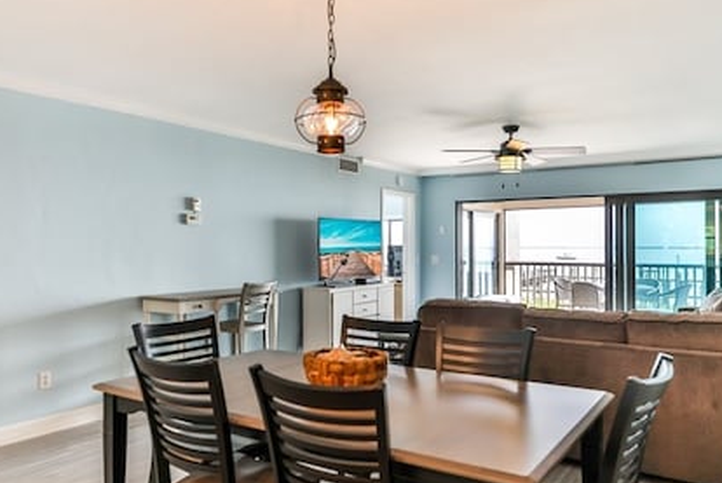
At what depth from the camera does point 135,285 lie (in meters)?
4.71

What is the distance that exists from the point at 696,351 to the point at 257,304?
3.31 m

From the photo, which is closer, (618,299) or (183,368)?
(183,368)

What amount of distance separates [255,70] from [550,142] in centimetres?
357

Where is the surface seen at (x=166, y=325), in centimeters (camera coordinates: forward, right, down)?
(275, -91, 39)

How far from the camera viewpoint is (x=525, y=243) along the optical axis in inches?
414

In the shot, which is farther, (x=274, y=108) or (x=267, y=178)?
(x=267, y=178)

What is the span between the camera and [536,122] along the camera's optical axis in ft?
17.1

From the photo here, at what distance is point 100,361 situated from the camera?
175 inches

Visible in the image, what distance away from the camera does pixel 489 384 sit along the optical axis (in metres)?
2.28

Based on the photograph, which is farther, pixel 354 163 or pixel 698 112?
pixel 354 163

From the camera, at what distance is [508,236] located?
33.5 ft

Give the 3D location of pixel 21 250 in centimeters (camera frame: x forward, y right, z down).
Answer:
(400, -228, 6)

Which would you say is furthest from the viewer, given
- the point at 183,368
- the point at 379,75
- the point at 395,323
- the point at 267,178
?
the point at 267,178

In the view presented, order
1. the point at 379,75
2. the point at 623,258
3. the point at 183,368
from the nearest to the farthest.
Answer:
the point at 183,368 < the point at 379,75 < the point at 623,258

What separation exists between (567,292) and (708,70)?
5.86 meters

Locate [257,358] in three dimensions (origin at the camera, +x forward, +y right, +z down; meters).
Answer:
(2.87, -0.51, 0.57)

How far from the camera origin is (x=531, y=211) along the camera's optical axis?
10403mm

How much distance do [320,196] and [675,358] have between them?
4.39m

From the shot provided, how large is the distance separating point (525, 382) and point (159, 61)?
288 centimetres

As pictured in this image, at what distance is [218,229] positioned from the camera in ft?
17.9

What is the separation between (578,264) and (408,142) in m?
4.97

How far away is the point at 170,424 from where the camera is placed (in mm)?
1987
